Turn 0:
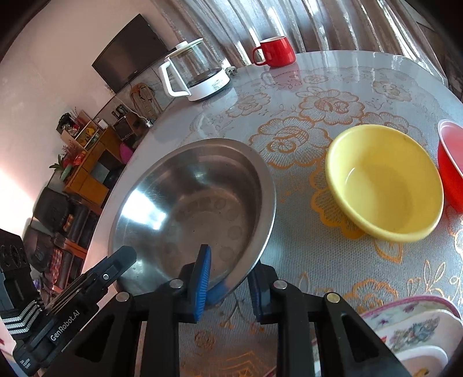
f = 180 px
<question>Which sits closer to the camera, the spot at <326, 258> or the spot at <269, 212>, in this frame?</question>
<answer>the spot at <269, 212></answer>
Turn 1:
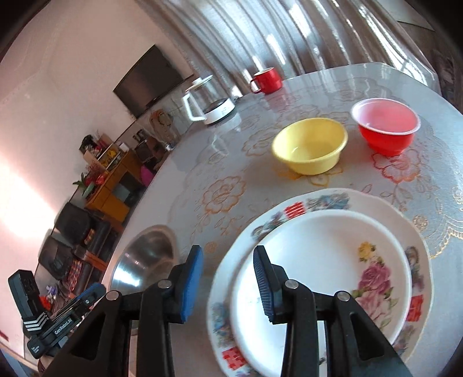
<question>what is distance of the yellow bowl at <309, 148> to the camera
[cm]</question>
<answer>around 25.9 cm</answer>
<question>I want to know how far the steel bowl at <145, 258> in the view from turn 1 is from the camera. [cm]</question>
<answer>around 27.0 cm</answer>
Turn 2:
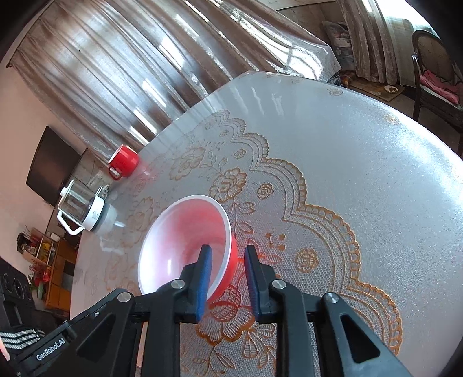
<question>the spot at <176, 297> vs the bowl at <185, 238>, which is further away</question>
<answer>the bowl at <185, 238></answer>
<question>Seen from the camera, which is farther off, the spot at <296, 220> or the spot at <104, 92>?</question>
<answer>the spot at <104, 92></answer>
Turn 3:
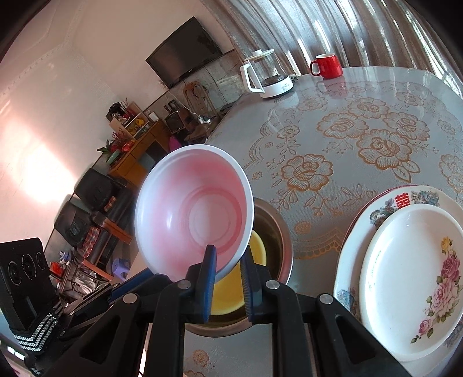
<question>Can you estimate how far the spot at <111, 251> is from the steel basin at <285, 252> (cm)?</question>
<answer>around 277.5 cm</answer>
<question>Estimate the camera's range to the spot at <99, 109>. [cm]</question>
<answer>around 215.7 cm</answer>
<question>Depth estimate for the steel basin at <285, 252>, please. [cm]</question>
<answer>around 15.4 cm</answer>
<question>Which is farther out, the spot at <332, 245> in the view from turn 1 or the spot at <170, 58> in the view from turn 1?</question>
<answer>the spot at <170, 58> in the view from turn 1</answer>
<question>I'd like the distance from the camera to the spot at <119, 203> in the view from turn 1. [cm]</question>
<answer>around 241.0 cm</answer>
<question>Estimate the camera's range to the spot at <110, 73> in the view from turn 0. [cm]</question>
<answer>around 136.9 cm</answer>
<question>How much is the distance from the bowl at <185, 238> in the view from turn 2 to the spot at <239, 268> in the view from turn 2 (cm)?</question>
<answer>around 6.7 cm</answer>
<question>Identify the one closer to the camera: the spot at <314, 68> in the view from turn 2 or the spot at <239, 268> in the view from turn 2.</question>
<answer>the spot at <239, 268> in the view from turn 2</answer>
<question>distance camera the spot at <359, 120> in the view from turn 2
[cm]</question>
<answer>around 17.3 cm</answer>
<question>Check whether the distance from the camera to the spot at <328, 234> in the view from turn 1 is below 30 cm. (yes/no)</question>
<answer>yes</answer>
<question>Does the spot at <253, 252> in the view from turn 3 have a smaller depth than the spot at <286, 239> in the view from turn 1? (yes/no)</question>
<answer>no</answer>
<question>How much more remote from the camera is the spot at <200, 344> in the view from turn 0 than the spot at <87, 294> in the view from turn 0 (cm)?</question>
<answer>around 4.3 cm</answer>
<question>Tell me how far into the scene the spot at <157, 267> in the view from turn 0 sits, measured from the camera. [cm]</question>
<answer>around 15.7 cm</answer>
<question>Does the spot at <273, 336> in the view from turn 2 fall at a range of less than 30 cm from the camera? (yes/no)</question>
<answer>yes</answer>
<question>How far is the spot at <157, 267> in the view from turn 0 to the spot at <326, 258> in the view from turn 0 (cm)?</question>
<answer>around 15.5 cm</answer>
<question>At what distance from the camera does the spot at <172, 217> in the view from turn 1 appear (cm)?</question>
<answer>around 35.6 cm</answer>
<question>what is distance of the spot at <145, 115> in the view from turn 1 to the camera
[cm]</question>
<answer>around 206.4 cm</answer>
